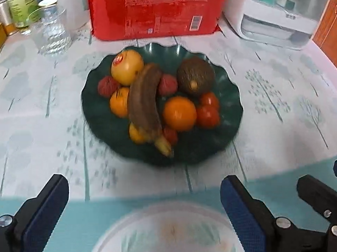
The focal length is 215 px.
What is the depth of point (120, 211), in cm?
23.7
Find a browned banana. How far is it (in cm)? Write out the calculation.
Pixel: (145, 101)
Edges: (128, 101), (156, 102)
Apparent size = sqrt((156 - 128)^2 + (102 - 101)^2) = 28 px
Real size: about 3.5 cm
Distance from the camera = focal length * real size / apparent size = 215 * 3.5 / 28 = 26.9 cm
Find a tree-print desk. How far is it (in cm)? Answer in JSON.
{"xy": [265, 101], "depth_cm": 34.3}
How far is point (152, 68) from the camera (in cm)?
30.0
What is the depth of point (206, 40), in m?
0.44
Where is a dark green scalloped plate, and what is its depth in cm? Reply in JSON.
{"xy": [230, 107], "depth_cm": 30.5}
